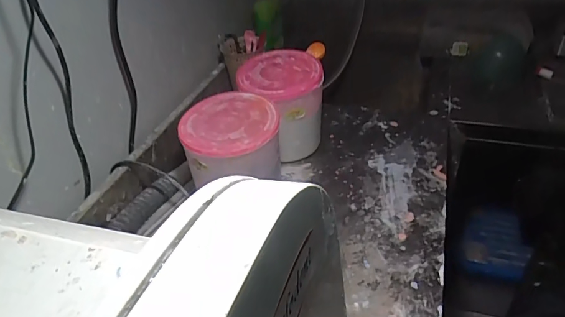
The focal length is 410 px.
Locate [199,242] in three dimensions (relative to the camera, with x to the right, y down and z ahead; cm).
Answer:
(-3.5, 3.5, 17.3)

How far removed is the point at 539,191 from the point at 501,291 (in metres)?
0.373

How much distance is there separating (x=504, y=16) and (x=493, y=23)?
3.9 centimetres

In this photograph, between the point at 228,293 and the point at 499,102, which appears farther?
the point at 499,102

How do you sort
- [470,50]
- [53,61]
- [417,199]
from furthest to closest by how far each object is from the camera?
[470,50] > [417,199] > [53,61]

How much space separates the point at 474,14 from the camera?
1081mm

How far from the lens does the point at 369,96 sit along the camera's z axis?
1376mm

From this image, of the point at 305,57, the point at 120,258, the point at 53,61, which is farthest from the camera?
the point at 305,57

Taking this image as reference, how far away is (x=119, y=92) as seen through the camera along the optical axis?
679 mm

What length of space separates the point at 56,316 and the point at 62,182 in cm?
45.6

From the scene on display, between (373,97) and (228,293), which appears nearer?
(228,293)

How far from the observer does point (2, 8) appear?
0.476m

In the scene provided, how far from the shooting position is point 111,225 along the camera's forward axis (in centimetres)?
63.3

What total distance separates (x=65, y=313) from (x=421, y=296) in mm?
478

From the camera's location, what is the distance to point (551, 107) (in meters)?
0.837

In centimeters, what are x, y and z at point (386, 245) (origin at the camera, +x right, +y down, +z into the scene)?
(15.9, 13.2, 62.9)

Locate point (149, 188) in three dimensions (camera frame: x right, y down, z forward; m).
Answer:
(-0.224, 0.050, 0.695)

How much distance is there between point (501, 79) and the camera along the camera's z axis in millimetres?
993

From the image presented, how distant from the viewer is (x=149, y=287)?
15.7 cm

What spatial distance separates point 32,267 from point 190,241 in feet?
0.341

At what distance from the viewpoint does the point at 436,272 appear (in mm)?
581

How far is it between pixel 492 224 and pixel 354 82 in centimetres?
65.1

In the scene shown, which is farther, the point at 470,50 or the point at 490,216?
the point at 490,216
